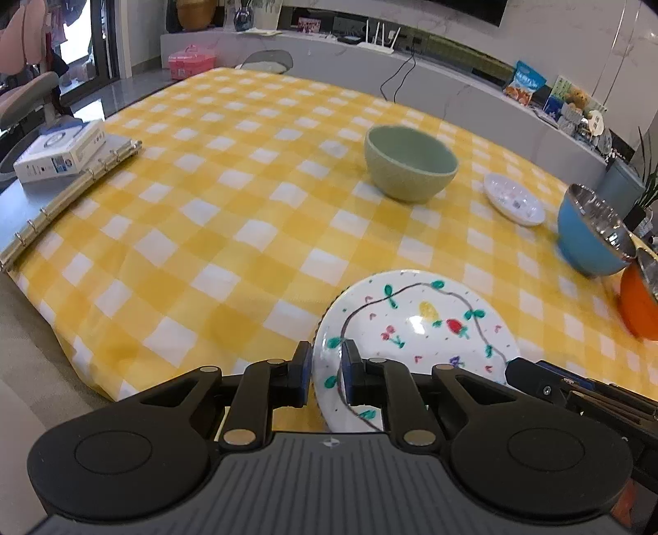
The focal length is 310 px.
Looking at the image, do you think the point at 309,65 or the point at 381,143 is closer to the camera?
the point at 381,143

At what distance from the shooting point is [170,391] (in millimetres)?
76

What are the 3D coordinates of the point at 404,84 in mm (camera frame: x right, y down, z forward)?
(388, -990, 1346)

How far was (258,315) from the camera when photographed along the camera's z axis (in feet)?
0.64

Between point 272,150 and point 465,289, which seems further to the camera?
point 272,150

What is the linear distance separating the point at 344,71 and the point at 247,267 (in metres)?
1.62

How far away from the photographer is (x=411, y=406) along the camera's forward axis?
0.07 meters

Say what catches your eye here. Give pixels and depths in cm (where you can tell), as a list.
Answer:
- yellow checked tablecloth (230, 231): 23.7 cm
- painted plate (415, 329): 18.9 cm
- white box (58, 150)

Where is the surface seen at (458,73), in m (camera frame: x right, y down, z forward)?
(0.708, -1.113, 1.317)

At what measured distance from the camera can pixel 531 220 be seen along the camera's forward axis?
31.4 centimetres

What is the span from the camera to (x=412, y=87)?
52.71 inches

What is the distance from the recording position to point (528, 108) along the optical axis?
122.0 cm

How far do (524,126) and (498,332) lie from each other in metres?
1.59

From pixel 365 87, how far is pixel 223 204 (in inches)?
60.64

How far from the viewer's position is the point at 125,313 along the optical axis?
17.7 centimetres

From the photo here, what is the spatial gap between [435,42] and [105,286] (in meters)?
1.88

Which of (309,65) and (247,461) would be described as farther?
(309,65)

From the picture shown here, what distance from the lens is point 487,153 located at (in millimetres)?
421
